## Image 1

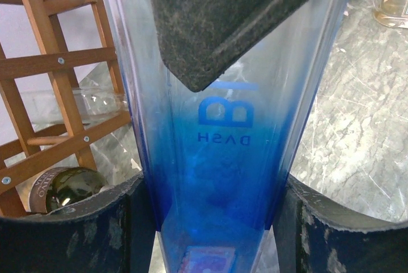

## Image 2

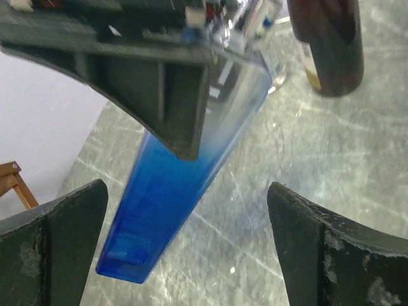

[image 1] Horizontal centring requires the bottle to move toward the left.
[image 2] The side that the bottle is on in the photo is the right.
